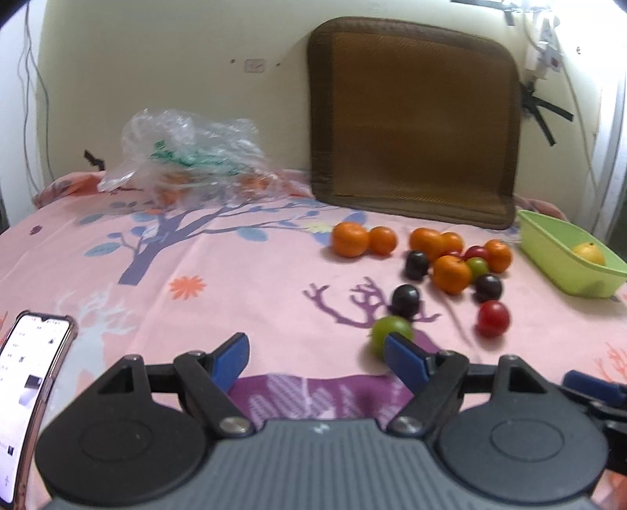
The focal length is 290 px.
farther from camera (the spot at (496, 379) vs the spot at (439, 186)):
The spot at (439, 186).
further back: the spot at (103, 342) or the spot at (506, 348):
The spot at (506, 348).
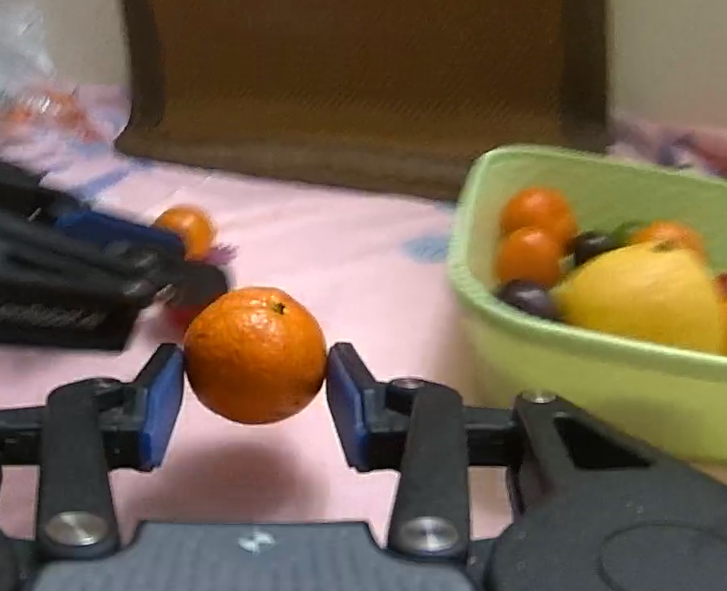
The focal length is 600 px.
farther from camera (the spot at (621, 200) vs the spot at (103, 524)):
The spot at (621, 200).
further back: the spot at (110, 35) or the spot at (676, 36):
The spot at (110, 35).
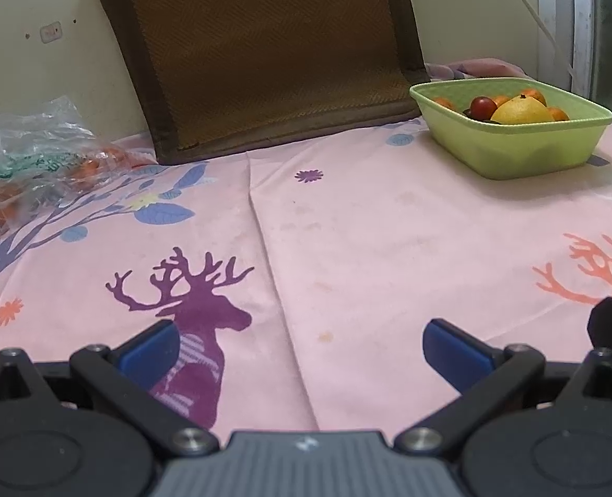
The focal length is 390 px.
farther from camera (the spot at (161, 33) vs the spot at (60, 243)):
The spot at (161, 33).
further back: the spot at (27, 54) or the spot at (607, 196):
The spot at (27, 54).
